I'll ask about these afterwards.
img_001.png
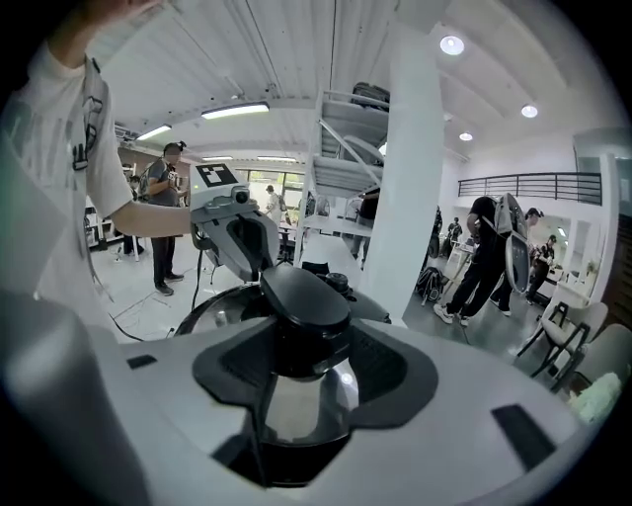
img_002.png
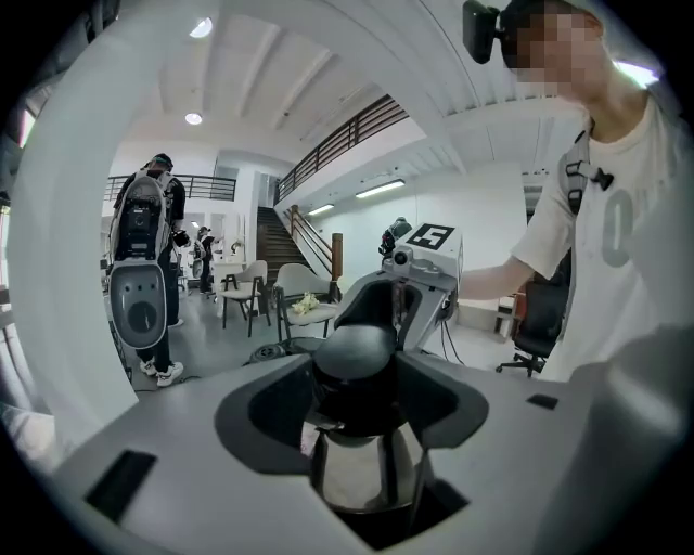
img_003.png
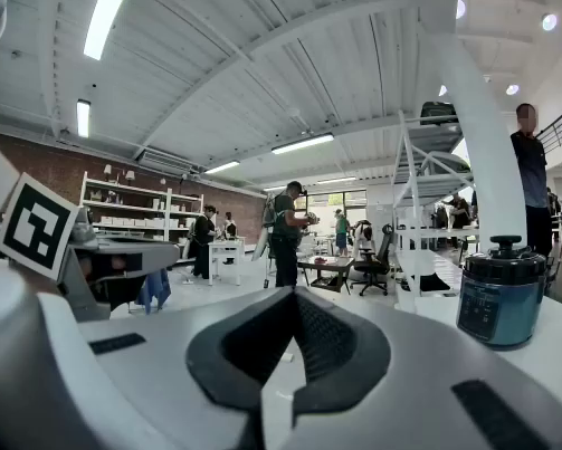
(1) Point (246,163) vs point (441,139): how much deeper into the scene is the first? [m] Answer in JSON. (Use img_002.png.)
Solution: {"answer_m": 3.04}
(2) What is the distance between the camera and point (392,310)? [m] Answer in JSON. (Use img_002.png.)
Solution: {"answer_m": 0.21}
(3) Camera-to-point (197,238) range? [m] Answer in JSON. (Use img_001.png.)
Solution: {"answer_m": 0.18}
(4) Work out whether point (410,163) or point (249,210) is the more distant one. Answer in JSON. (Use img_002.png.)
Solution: {"answer": "point (410,163)"}
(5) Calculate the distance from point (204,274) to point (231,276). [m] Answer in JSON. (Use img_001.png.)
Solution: {"answer_m": 0.41}
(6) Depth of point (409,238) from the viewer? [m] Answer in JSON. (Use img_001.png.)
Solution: {"answer_m": 0.66}
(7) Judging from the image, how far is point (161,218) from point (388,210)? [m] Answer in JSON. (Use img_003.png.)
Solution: {"answer_m": 6.35}
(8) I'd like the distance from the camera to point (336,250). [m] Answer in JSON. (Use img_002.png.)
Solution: {"answer_m": 2.89}
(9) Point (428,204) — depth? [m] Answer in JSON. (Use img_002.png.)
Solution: {"answer_m": 2.80}
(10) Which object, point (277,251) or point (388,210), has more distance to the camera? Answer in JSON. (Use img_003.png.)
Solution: {"answer": "point (388,210)"}
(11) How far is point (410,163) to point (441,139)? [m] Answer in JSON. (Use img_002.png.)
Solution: {"answer_m": 1.03}
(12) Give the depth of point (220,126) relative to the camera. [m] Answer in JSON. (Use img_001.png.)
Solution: {"answer_m": 2.59}
